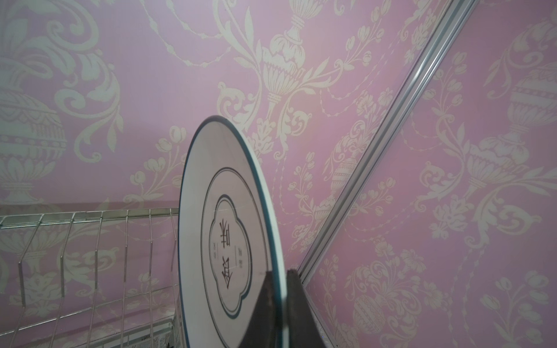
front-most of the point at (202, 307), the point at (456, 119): point at (202, 307)
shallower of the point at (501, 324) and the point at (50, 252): point at (50, 252)
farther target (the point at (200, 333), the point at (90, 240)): point at (90, 240)
